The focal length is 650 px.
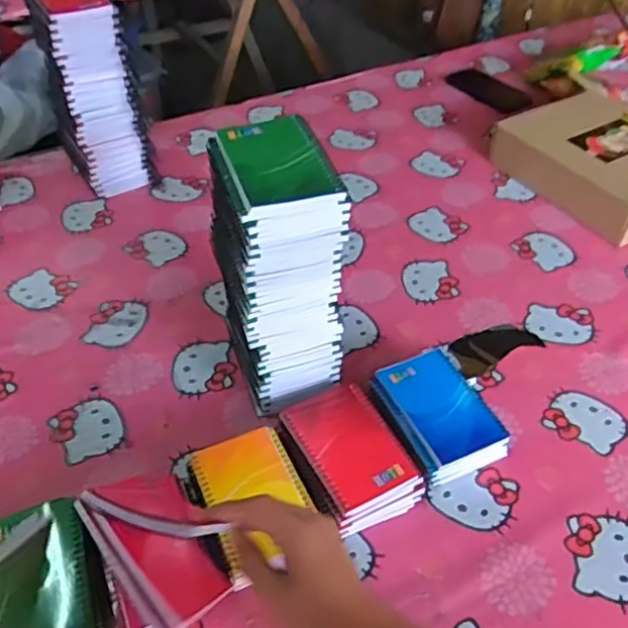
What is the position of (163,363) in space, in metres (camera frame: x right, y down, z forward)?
(-0.180, 0.060, 0.777)

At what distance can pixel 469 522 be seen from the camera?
0.631m

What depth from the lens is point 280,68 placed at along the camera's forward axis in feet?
8.279

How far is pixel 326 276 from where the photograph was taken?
0.597 metres

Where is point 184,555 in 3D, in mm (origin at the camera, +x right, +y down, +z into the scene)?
(-113, 210, 567)

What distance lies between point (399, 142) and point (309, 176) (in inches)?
26.05

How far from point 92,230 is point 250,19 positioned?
167.6 cm

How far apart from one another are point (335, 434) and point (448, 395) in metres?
0.130

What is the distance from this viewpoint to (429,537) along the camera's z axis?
0.618 metres

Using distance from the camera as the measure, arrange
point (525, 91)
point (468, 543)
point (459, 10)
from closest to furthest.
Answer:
point (468, 543), point (525, 91), point (459, 10)

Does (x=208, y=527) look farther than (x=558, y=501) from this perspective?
No

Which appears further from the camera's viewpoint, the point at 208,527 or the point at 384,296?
the point at 384,296

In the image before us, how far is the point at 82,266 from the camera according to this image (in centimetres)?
91.3

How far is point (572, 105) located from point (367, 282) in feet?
1.618

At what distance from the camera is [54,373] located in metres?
0.771

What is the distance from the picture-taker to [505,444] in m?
0.653

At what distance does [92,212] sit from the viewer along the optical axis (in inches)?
39.76

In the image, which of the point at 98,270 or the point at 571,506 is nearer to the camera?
the point at 571,506

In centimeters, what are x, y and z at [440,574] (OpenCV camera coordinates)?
(11.5, 23.6, 59.0)

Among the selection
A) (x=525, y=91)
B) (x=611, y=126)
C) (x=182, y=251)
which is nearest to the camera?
(x=182, y=251)

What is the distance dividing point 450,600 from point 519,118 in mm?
754

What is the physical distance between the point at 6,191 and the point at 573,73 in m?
1.032

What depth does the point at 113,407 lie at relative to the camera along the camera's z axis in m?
0.732
